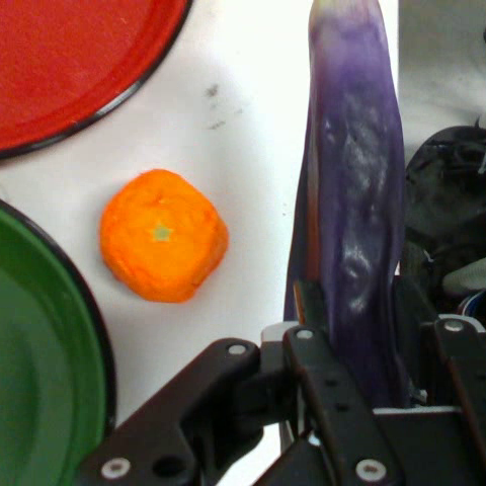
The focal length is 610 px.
A rope from the camera is just long enough to reach the long purple eggplant. Would it reach the small orange located at (162, 249) too?
No
Moving straight from the camera at a steady speed, which of the long purple eggplant or the small orange located at (162, 249) would be reached sooner?
The long purple eggplant
To set a cup down right next to the red plate located at (25, 72), which side of the image should it go on, left or right?
Left
If the image were rotated a full 360 degrees, which side would the small orange located at (162, 249) be on, left or right?
Left
Which way should the gripper drift, left or right, to steer clear of the long purple eggplant?
Left
From the camera's view, which side of the long purple eggplant faces away from the small orange located at (162, 249), left or right, so a sideways reach there won't hit the small orange located at (162, 249)?
Right
